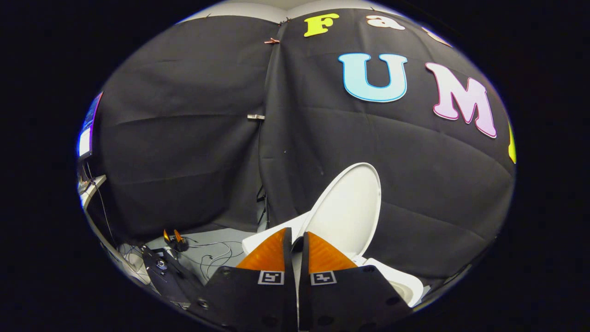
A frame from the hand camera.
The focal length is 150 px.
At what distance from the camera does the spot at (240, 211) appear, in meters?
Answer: Looks like 1.072 meters.
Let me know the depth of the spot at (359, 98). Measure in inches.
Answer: I'd estimate 21.9 inches.
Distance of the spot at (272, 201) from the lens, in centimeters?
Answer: Roughly 108.7 centimeters.
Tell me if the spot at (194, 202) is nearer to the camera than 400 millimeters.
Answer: no
